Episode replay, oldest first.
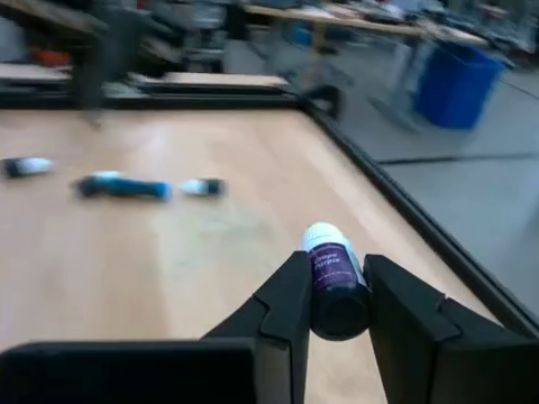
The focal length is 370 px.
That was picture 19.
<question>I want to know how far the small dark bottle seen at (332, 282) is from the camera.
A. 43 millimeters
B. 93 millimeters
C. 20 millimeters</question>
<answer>B</answer>
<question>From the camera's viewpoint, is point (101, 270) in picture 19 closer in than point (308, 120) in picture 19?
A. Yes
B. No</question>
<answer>A</answer>
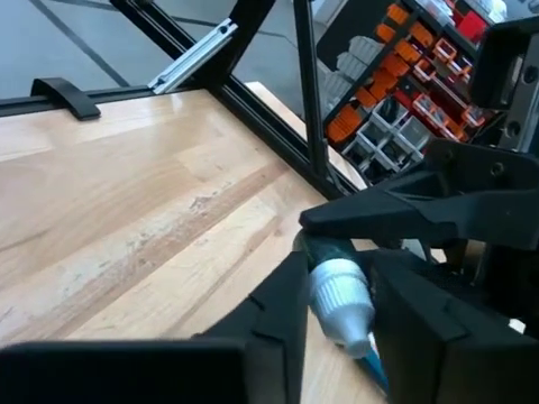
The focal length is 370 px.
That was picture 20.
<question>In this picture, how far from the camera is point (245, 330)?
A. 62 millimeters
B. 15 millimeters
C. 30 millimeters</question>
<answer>A</answer>
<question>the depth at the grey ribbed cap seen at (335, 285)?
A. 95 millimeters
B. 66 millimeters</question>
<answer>A</answer>
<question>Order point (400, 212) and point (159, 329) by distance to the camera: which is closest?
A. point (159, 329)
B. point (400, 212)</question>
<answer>B</answer>
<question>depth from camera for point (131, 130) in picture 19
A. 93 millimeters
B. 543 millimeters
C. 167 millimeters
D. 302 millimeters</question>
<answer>B</answer>
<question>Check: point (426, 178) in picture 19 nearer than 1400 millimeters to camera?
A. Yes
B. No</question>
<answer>B</answer>
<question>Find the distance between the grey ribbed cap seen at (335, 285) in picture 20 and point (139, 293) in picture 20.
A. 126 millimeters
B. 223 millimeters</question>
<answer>B</answer>
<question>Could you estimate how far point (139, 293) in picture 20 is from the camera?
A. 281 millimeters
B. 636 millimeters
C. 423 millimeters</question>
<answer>A</answer>
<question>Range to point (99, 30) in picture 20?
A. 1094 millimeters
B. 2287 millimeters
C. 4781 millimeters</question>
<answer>B</answer>
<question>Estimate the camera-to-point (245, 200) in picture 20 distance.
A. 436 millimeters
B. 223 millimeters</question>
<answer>A</answer>
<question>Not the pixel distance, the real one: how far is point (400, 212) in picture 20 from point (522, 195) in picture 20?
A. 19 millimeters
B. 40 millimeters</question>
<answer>B</answer>
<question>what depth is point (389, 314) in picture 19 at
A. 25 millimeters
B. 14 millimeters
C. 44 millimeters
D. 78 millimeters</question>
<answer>D</answer>
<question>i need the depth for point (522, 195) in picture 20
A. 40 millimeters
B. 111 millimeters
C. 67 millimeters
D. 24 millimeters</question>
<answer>B</answer>
